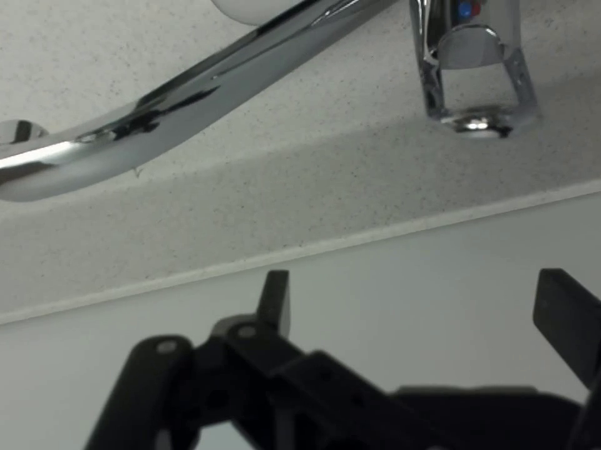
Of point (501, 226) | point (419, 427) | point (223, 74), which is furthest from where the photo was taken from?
point (501, 226)

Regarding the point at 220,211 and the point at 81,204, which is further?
the point at 81,204

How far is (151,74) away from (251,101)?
0.231 feet

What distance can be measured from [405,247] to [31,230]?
31.9 cm

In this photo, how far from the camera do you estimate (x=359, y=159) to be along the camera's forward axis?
1.156ft

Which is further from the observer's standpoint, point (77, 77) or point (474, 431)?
point (77, 77)

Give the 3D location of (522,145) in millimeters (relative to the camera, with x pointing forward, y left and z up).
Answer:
(319, -158, 57)

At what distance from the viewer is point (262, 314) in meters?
0.13

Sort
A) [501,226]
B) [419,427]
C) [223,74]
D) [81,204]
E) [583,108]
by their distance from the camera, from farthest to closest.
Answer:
[81,204] → [583,108] → [501,226] → [223,74] → [419,427]

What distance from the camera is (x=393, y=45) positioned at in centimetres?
31.1

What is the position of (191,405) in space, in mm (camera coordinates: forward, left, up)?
(111, 26, -43)

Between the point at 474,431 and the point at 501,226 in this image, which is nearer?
the point at 474,431

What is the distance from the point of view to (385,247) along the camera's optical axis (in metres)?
0.31

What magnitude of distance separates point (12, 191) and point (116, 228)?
0.665ft

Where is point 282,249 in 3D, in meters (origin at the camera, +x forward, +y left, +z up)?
(0.325, 0.013, -0.018)

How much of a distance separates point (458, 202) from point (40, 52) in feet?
0.94

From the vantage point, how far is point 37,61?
0.30m

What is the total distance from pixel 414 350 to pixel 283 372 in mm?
189

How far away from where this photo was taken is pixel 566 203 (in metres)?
0.29

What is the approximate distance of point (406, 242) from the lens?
0.31m

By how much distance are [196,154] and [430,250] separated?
0.20 metres

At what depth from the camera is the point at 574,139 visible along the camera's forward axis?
31.0cm

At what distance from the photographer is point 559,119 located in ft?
1.06
